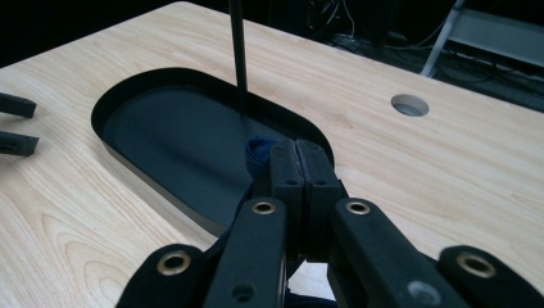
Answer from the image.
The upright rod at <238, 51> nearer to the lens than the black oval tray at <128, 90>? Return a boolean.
True
